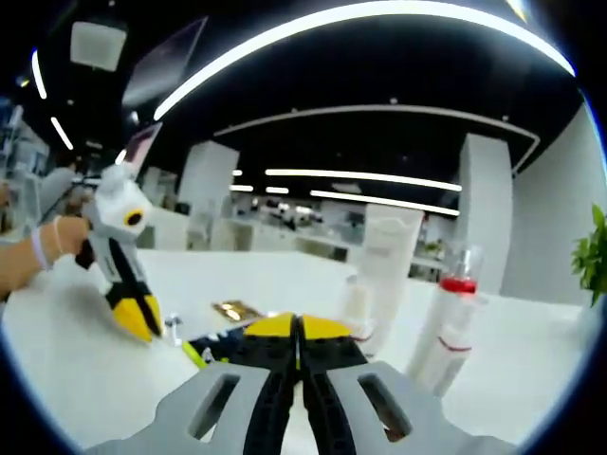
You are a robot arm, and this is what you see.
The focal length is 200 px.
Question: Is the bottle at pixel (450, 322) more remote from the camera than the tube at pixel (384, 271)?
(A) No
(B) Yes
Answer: A

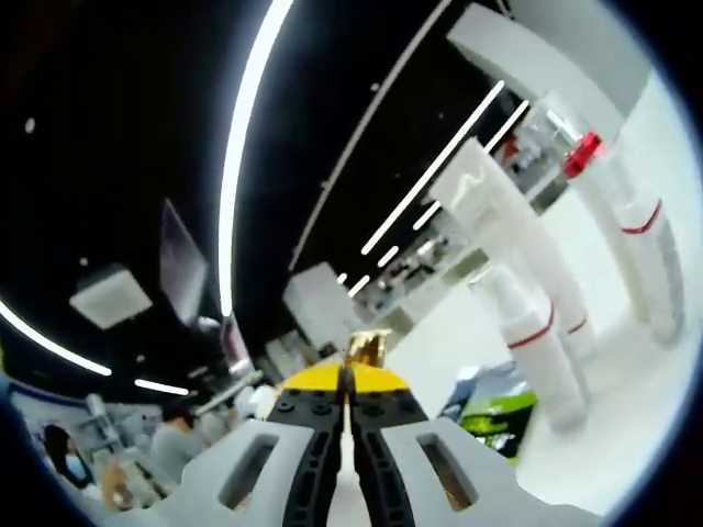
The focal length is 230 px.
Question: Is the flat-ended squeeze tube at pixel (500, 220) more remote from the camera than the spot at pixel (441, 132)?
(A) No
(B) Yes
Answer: A

